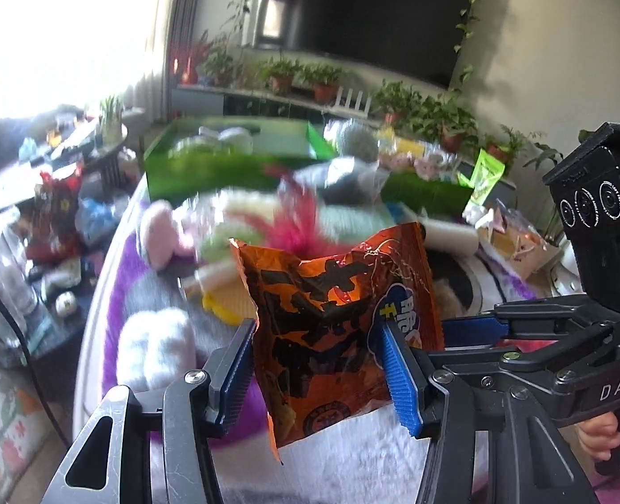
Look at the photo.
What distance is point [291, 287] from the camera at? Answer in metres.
0.107 m
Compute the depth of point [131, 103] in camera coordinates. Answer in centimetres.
184.5 cm
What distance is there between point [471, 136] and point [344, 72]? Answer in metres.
0.915 m
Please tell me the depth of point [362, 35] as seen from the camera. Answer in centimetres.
130.7 cm
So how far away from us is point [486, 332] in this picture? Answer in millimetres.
136 mm
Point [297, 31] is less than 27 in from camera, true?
No
